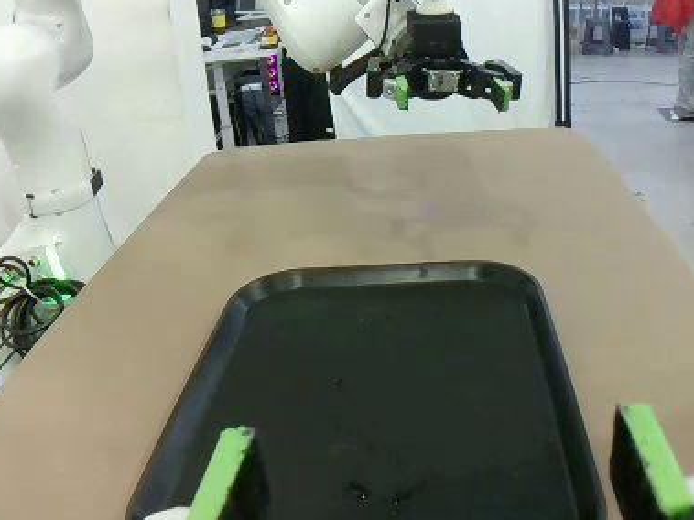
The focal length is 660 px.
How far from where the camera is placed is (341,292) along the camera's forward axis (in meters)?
0.580

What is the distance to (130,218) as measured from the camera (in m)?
2.006

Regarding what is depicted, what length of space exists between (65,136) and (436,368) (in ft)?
1.999

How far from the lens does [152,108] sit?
1847 millimetres

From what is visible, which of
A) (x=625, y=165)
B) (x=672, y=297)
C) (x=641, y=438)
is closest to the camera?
(x=641, y=438)

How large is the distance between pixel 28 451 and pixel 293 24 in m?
0.543

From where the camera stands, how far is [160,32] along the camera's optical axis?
1.750 metres

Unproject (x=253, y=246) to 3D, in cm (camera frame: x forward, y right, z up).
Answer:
(68.2, -9.8, 1.4)

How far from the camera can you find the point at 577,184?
0.755 metres

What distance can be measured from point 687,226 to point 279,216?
2477 millimetres

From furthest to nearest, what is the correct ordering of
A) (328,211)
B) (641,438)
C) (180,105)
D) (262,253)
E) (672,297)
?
(180,105), (328,211), (262,253), (672,297), (641,438)

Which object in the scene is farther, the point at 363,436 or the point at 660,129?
the point at 660,129

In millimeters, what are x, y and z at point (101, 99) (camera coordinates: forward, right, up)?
(1839, -744, 472)

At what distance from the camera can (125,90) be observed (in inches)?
71.89

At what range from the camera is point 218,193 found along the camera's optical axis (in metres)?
0.837

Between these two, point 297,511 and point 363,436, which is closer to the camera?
point 297,511

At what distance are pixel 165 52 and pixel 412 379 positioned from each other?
1.589 meters

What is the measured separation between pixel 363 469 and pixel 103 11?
5.711ft

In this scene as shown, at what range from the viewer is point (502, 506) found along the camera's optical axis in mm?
343

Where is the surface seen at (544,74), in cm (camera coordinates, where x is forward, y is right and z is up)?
(234.2, 75.0, 70.4)

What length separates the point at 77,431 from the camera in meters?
0.438

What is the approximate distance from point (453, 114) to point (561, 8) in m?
0.584

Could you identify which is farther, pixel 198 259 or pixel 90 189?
pixel 90 189
